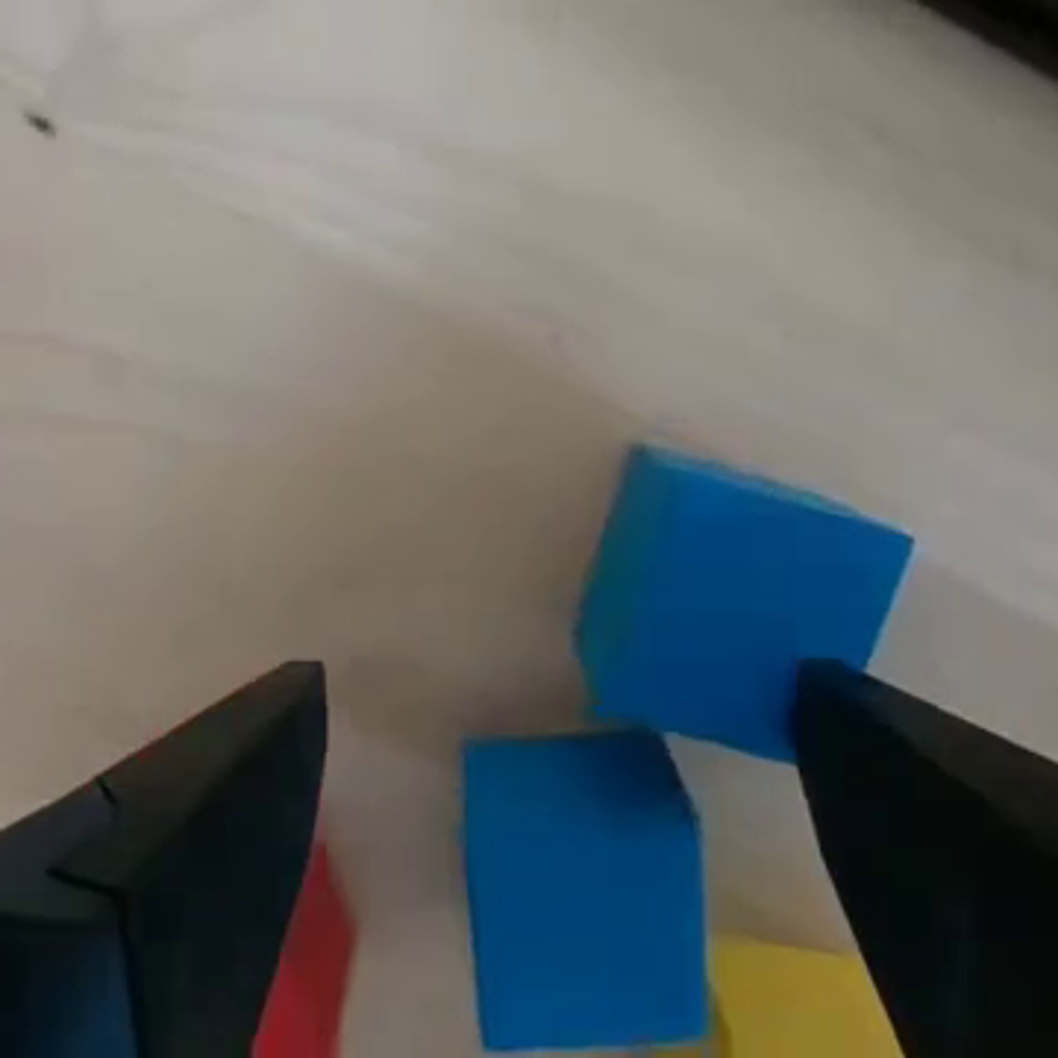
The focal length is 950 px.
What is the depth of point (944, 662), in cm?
14.0
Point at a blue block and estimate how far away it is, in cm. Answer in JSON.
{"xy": [580, 839], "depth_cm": 11.5}
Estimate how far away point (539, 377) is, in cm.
13.3
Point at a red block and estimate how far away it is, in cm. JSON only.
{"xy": [327, 930], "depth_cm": 13.7}
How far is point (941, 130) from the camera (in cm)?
12.5
